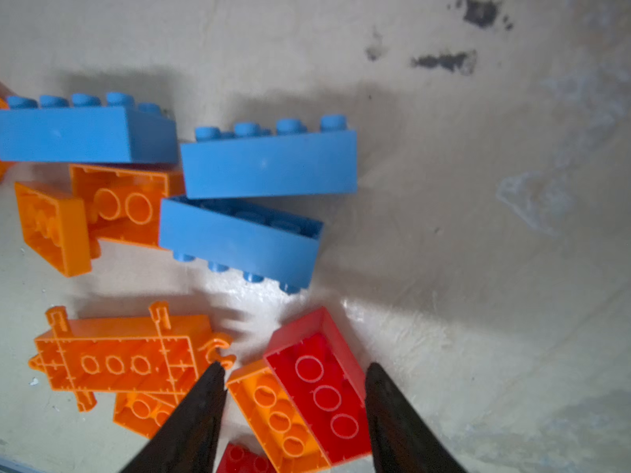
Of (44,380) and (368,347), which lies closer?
(368,347)

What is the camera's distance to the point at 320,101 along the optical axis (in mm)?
115

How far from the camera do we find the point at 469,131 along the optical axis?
0.113 m

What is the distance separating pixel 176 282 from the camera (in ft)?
0.472

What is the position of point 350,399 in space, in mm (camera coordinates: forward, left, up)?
(126, -15, -70)

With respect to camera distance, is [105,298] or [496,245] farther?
[105,298]

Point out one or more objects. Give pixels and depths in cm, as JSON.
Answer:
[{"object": "red brick", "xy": [324, 392], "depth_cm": 12.7}, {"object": "orange brick", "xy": [277, 413], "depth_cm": 14.2}]

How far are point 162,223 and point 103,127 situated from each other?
0.131 ft

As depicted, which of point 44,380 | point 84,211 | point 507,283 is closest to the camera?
point 84,211

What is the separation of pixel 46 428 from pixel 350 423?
230mm

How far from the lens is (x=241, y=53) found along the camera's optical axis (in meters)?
0.113

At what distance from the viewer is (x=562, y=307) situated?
0.127 meters

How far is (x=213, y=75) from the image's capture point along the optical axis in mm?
116

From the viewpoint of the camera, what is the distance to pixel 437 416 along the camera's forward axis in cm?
14.7

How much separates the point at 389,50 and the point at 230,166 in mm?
77

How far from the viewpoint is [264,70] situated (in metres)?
0.114

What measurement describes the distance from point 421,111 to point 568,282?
0.094m

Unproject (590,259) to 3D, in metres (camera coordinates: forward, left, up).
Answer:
(0.121, -0.114, -0.009)
